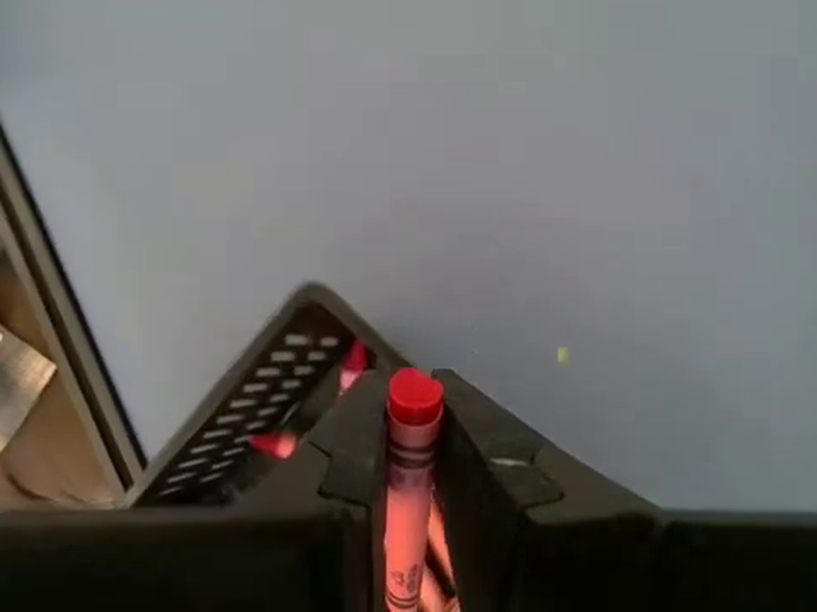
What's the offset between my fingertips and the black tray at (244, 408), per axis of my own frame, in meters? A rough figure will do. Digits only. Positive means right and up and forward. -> [-0.05, -0.04, 0.06]
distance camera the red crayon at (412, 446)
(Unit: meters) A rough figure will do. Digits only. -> 0.09
